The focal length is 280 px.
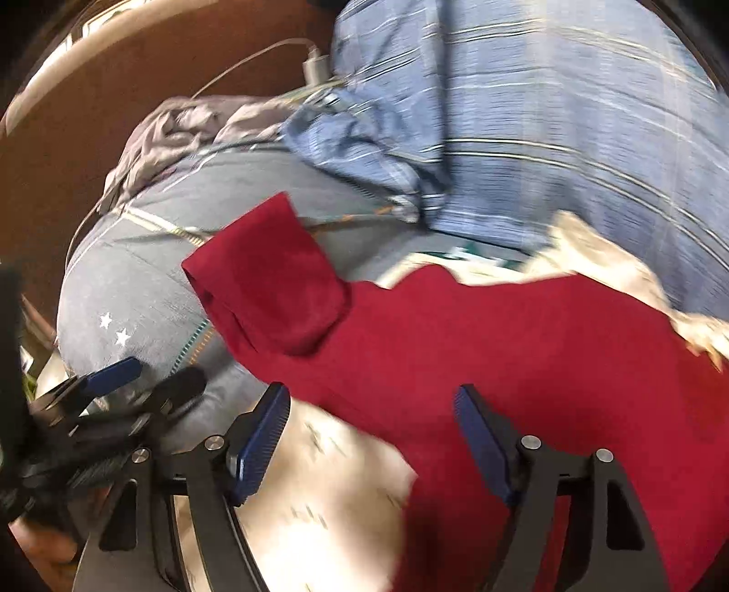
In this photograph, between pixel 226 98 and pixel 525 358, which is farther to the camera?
pixel 226 98

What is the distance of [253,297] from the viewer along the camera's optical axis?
17.6 centimetres

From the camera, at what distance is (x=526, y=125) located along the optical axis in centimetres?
17.6

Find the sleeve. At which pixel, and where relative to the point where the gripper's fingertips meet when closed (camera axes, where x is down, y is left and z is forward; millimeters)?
(269, 283), offset (-55, 70, 56)

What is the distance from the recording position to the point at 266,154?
25.0 centimetres

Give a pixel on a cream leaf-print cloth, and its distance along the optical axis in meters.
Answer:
(318, 501), 0.129 meters

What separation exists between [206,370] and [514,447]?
0.21 metres

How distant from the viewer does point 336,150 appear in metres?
0.25

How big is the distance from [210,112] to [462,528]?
476mm

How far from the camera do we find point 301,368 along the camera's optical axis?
186 mm

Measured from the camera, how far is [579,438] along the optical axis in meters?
0.11

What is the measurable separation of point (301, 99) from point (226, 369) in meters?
0.37

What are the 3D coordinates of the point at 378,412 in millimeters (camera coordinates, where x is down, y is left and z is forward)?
(57, -6, 149)

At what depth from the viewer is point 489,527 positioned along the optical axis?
3.44 inches

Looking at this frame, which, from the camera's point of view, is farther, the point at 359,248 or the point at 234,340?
the point at 359,248

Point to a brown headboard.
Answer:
(91, 114)

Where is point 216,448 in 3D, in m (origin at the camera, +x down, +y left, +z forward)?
(0.041, 0.045, 0.066)

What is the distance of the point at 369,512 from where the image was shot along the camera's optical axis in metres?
0.12

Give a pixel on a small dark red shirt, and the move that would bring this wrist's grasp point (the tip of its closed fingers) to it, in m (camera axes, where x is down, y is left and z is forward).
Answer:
(523, 364), offset (-0.004, -0.092, 0.017)

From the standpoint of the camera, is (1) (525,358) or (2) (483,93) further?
(2) (483,93)

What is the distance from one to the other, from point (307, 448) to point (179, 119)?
41.1cm
